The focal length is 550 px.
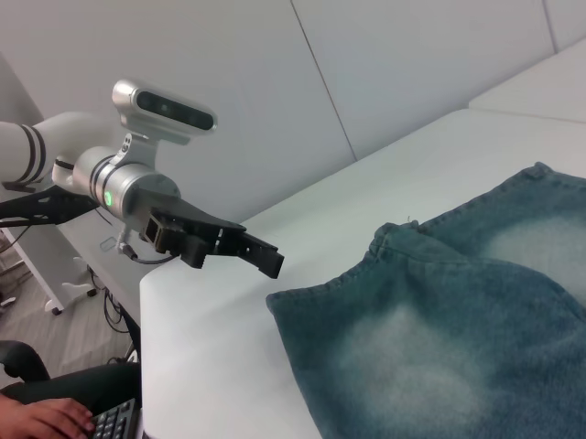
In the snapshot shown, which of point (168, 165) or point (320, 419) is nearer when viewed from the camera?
point (320, 419)

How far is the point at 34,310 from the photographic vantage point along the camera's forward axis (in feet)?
11.05

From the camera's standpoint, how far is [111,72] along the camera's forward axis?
76.8 cm

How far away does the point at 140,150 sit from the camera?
527 millimetres

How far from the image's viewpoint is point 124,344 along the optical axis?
2.40m

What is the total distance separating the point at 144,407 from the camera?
530 millimetres

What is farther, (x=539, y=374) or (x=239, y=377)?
(x=239, y=377)

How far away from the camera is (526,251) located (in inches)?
18.86

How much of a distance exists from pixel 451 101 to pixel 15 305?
3527 mm

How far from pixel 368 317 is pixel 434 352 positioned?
0.09 metres

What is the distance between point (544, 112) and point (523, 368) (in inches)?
19.32

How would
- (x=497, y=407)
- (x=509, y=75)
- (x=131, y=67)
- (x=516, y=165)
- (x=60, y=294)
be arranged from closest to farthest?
(x=497, y=407) < (x=516, y=165) < (x=131, y=67) < (x=509, y=75) < (x=60, y=294)

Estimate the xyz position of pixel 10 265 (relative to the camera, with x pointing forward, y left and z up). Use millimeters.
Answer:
(4080, 2101, -327)

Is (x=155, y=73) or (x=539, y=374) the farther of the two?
(x=155, y=73)

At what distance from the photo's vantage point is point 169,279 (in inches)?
31.45

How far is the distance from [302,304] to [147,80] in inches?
16.94

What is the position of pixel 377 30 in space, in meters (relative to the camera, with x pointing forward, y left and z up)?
(0.853, -0.120, 0.292)

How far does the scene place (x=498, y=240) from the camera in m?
0.51

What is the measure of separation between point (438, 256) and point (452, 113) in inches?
19.10

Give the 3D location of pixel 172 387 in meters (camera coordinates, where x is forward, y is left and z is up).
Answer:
(0.539, 0.122, -0.161)

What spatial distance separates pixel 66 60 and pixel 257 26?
26.5cm

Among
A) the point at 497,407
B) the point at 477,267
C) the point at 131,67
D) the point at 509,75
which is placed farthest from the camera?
the point at 509,75

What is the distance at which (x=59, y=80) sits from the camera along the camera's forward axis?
753 millimetres
